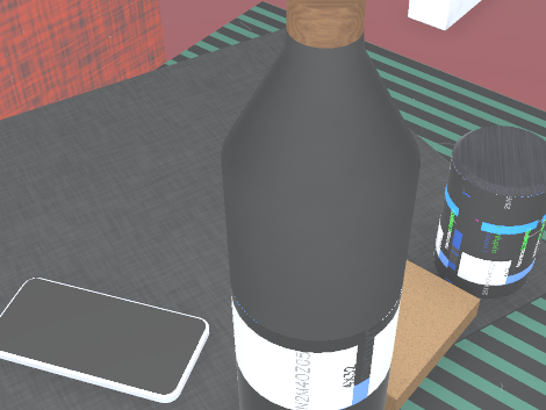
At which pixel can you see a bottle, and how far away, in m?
(317, 245), 0.336 m

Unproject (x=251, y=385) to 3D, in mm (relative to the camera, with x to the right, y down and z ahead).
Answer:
(-12, 96, 431)

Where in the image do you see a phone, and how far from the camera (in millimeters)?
[99,339], 566 millimeters

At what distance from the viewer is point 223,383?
0.547 metres

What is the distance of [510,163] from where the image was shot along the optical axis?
54.3 cm

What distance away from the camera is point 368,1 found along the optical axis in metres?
2.317

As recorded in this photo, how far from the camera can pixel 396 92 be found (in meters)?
0.798

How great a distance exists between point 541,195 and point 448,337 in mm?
114

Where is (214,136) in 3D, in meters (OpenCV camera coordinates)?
(-0.054, -0.062, 0.747)

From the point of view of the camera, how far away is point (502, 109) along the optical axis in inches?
30.51

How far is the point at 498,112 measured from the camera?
2.534ft

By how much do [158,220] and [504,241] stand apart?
277 mm

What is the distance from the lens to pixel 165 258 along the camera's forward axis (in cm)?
63.4

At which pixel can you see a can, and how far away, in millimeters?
(495,209), 535 millimeters

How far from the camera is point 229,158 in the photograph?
1.142 ft
